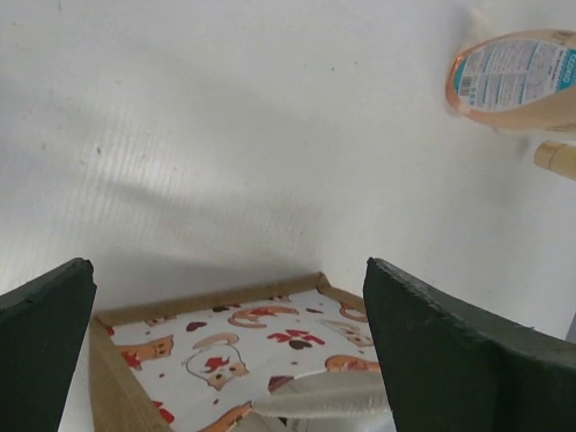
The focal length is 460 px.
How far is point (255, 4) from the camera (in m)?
0.34
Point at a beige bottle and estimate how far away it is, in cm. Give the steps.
Location: (523, 80)
Edges: (522, 31), (522, 129)
Size in pixels = 129 - 31 = 98 px
Physical size ≈ 8.8 cm
Depth = focal length · physical size / size in pixels = 460 · 8.8 / 98 = 41.3 cm
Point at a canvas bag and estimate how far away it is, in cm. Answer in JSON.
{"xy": [181, 367], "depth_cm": 27.9}
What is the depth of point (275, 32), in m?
0.35
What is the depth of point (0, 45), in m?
0.27
